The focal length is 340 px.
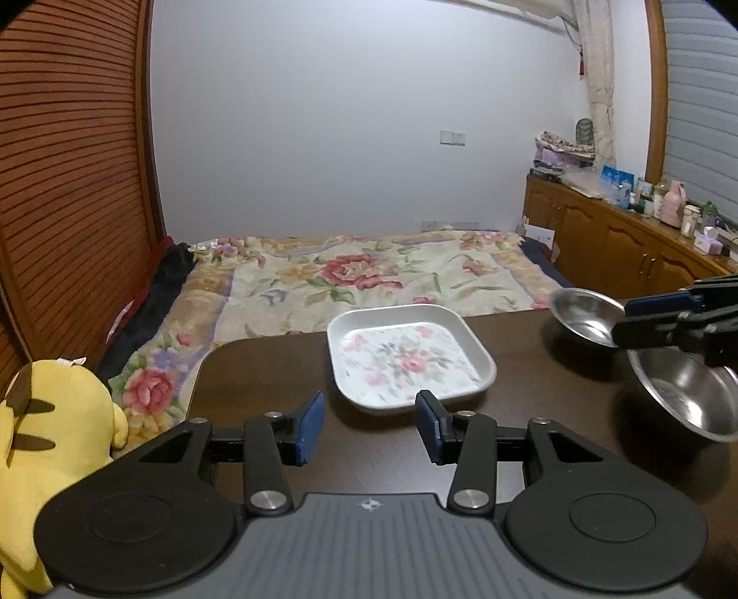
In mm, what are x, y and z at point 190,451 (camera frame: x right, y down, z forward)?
(-47, 34, 74)

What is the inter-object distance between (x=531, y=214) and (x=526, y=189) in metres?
0.18

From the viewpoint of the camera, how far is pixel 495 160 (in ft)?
6.50

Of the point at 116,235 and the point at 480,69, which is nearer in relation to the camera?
the point at 116,235

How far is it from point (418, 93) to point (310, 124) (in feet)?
2.19

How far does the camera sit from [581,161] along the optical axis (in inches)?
68.22

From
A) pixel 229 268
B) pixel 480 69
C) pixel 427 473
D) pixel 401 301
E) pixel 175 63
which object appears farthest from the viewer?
pixel 480 69

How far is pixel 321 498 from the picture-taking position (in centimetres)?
6.1

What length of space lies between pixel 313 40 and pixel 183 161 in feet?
3.42

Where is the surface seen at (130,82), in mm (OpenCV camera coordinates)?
(-750, -734, 658)

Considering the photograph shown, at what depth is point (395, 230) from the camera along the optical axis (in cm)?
214.7

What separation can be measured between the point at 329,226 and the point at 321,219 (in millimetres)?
71

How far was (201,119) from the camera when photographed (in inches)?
61.25

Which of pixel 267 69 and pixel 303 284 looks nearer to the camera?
pixel 303 284

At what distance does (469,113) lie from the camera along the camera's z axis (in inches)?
70.82

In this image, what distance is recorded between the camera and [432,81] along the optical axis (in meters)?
1.67

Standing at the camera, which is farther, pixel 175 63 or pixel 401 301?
pixel 175 63

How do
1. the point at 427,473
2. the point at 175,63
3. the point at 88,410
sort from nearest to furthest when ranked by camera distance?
the point at 427,473
the point at 88,410
the point at 175,63

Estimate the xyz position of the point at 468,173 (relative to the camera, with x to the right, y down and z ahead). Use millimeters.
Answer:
(616, -945, 2011)

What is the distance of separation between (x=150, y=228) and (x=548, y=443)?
4.090 feet

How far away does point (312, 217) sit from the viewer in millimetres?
2010

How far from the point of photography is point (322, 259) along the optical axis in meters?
1.22

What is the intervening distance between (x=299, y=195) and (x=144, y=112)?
1.19 meters
